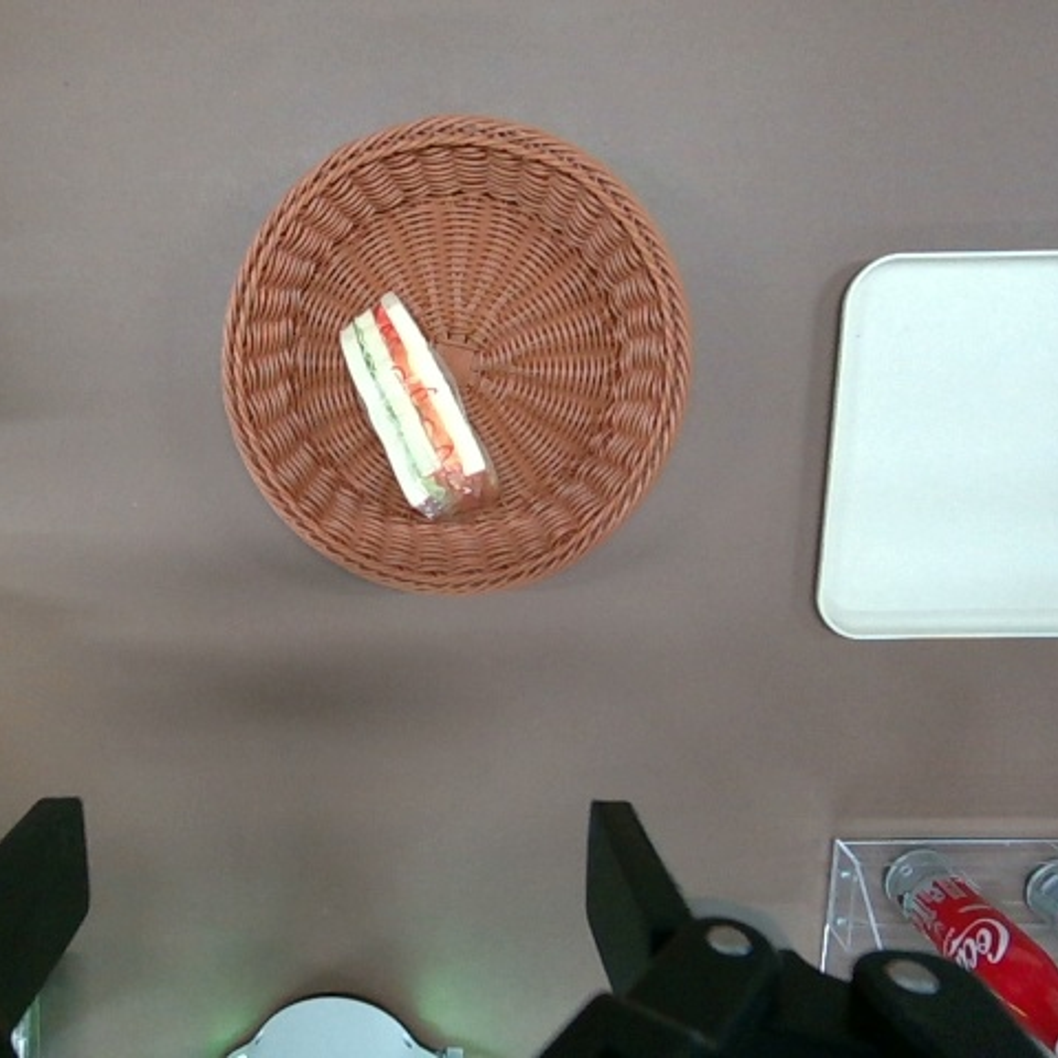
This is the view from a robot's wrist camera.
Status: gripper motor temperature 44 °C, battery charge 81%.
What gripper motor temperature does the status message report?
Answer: 44 °C
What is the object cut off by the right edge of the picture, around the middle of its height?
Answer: It is a pale, rectangular tray with rounded corners.
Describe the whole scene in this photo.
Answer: A round brown wicker basket holding a wrapped sandwich sits on a plain greyish-brown surface, with a pale rectangular tray to its right. Black gripper parts reach in from the bottom edge, and a clear container with a red Coca-Cola bottle is in the lower right corner.
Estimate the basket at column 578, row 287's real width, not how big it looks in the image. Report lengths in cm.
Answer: 29.0 cm
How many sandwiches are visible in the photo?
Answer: There is one sandwich.
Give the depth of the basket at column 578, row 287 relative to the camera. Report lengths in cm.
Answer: 56.1 cm
